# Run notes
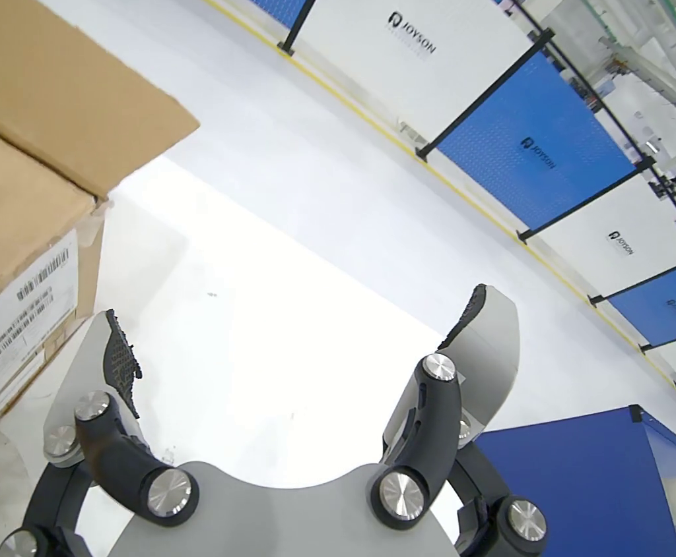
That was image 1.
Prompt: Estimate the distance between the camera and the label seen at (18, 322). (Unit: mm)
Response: 144 millimetres

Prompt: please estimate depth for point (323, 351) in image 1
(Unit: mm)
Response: 399 millimetres

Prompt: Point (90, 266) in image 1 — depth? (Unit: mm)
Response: 196 millimetres

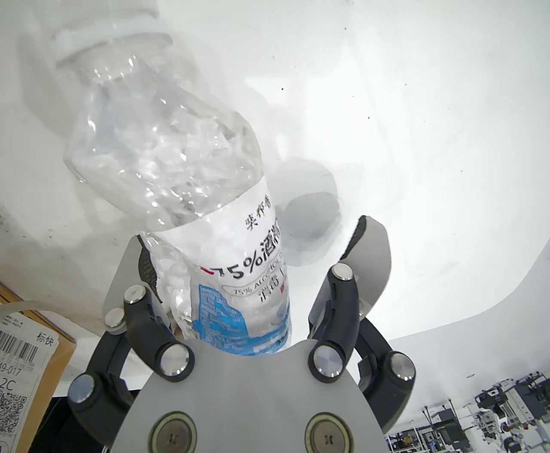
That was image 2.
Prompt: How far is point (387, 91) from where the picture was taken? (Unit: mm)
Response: 90 millimetres

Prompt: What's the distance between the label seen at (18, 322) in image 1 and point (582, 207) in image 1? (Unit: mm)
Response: 4141 millimetres

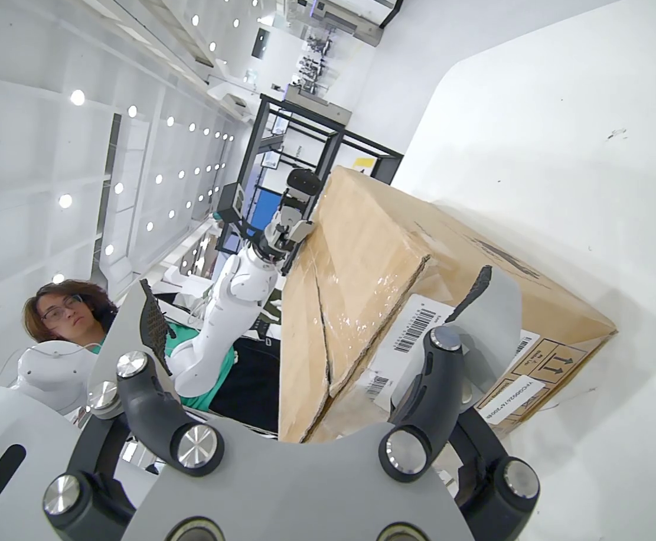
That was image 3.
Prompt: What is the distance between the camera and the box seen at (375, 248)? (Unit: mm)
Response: 199 millimetres

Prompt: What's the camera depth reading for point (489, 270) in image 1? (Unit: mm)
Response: 2613 millimetres

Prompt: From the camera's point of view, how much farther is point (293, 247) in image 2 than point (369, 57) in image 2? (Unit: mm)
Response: 62 millimetres

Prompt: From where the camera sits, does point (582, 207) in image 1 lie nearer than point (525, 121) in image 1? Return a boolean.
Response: false

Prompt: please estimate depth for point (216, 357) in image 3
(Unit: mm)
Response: 621 millimetres

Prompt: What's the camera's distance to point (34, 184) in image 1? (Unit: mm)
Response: 133 millimetres

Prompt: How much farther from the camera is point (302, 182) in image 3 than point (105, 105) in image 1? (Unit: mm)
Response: 287 millimetres

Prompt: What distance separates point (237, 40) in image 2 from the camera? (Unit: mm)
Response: 78 millimetres

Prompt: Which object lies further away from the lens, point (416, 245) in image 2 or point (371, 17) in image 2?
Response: point (416, 245) in image 2

